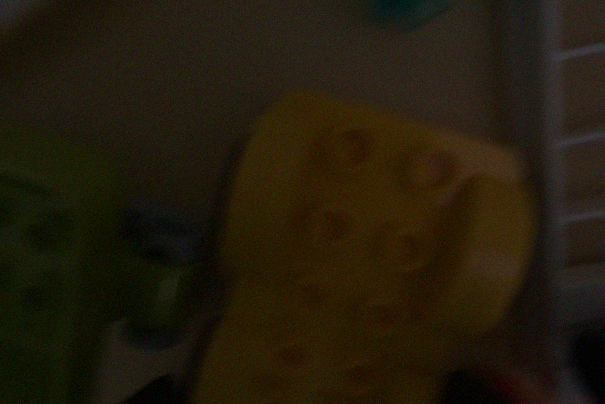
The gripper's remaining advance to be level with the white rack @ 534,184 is 19 mm.
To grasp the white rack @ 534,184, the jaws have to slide right.
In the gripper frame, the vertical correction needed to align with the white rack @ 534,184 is 46 mm up.
